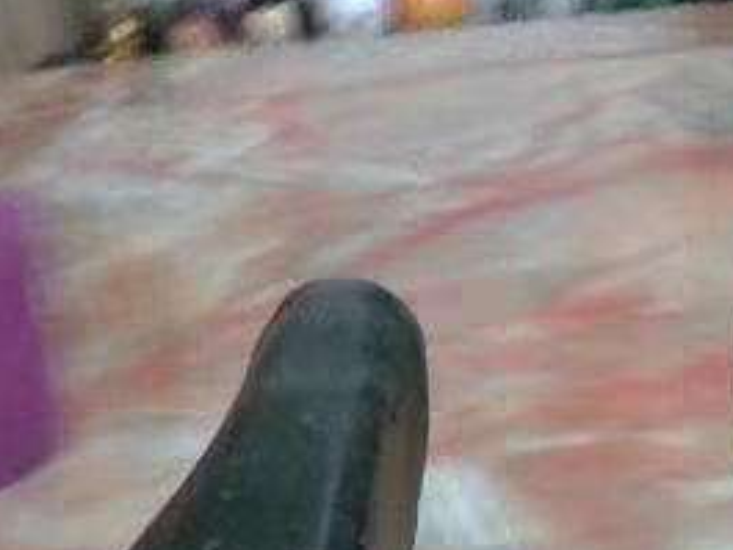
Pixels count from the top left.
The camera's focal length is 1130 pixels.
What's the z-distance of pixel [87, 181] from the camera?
~27.0 inches.

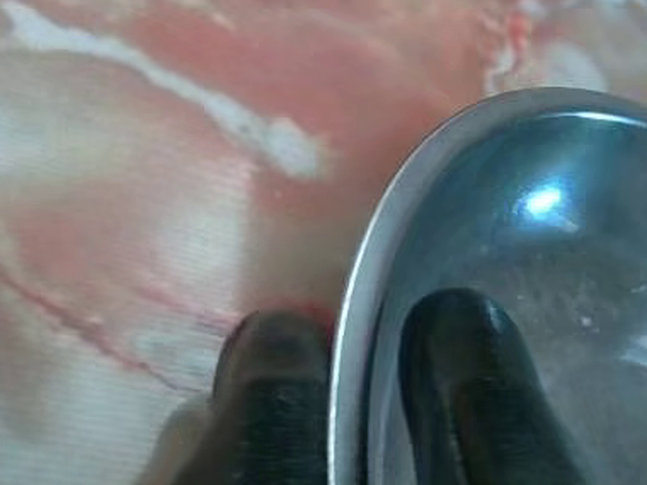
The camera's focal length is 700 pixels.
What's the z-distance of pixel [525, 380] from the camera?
~3.1 inches.

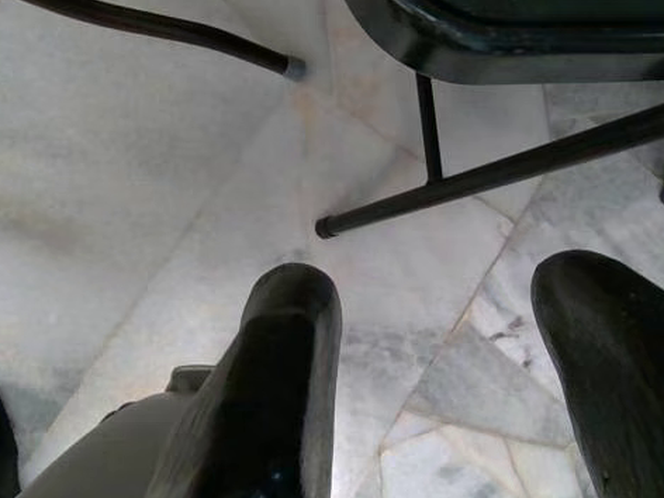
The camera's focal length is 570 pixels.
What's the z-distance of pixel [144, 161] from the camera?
~25.8 inches.

